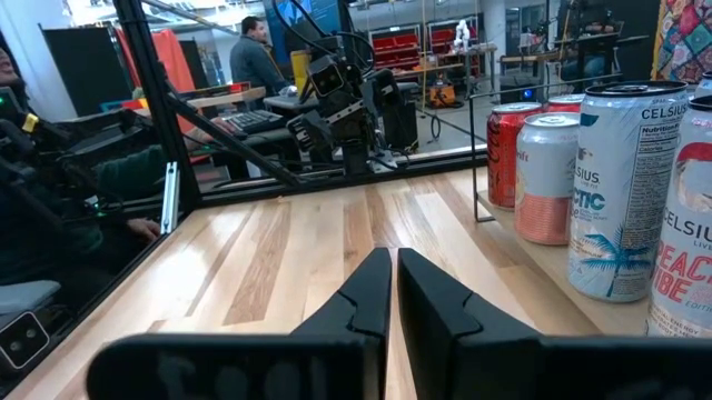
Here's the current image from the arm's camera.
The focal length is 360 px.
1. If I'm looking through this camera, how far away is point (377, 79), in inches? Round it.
It's about 23 in away.
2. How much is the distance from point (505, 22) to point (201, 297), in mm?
They're about 4317 mm apart.
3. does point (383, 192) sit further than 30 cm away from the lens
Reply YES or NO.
YES.
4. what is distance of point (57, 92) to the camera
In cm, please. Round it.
Roughly 292 cm.
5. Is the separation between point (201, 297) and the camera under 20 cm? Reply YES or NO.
NO.
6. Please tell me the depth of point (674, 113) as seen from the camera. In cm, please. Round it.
Estimated at 22 cm.
